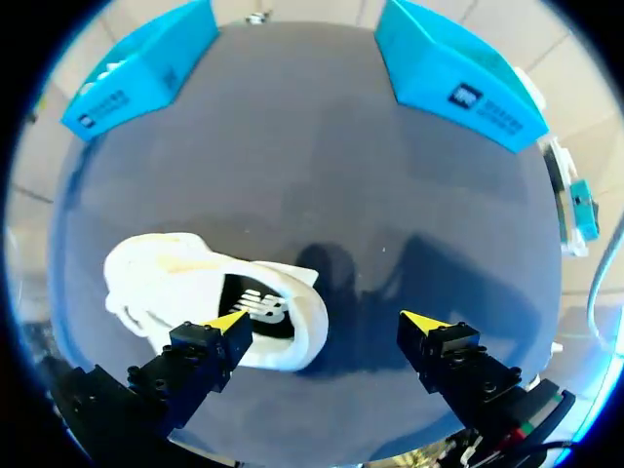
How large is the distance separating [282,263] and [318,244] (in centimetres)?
4.7

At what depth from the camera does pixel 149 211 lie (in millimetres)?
212

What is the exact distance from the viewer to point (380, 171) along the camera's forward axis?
255 millimetres

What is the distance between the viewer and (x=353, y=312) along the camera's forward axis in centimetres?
23.1

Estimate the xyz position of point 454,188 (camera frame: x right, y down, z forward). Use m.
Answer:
(0.202, -0.080, 0.269)

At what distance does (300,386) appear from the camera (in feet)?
0.695

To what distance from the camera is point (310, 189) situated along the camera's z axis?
0.241 metres

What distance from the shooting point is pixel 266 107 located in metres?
0.247

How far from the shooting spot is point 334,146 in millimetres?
251

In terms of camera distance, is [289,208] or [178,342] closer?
[178,342]

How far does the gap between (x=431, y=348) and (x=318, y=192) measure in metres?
0.207

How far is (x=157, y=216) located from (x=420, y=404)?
0.485 metres

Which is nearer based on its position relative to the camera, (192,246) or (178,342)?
(178,342)

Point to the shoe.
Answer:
(196,293)

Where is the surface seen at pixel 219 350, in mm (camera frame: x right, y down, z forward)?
(-47, 49, 73)

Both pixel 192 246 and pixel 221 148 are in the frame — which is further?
pixel 221 148

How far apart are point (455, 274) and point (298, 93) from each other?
36.0 cm

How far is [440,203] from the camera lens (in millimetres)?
262
